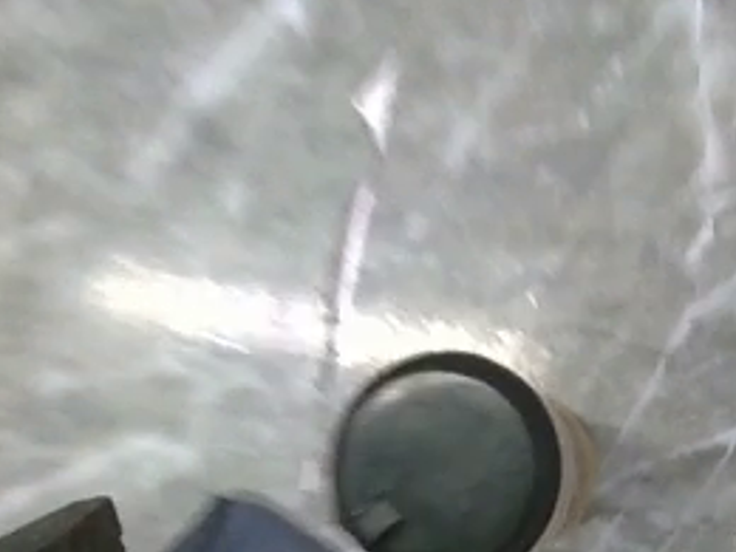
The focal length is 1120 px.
Need to know the nearer one: the spot at pixel (652, 176) or the spot at pixel (77, 162). Answer in JSON.
Answer: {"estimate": "spot at pixel (652, 176)"}
Need to know the nearer one: the spot at pixel (649, 431) or the spot at pixel (301, 9). Answer in JSON.
Answer: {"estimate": "spot at pixel (649, 431)"}
How far is the spot at pixel (389, 41) from me, looking through this camera, in inches? Answer in JSON.
Answer: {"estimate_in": 12.5}
Estimate the distance that separates the spot at pixel (389, 41) and the spot at pixel (649, 431). I need it in inches. Answer in JSON.
Answer: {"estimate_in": 5.1}
